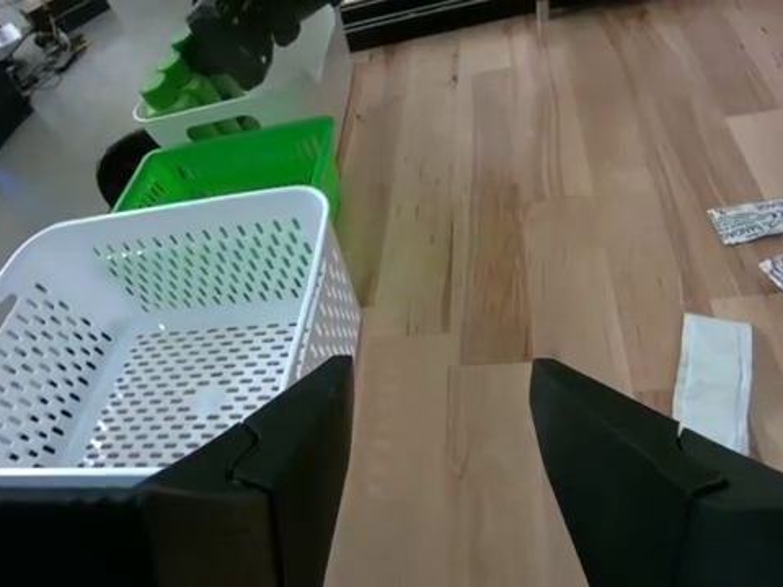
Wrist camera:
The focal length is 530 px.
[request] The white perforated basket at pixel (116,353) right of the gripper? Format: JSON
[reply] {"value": false}
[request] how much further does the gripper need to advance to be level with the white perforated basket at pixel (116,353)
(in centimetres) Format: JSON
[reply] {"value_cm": 21.3}
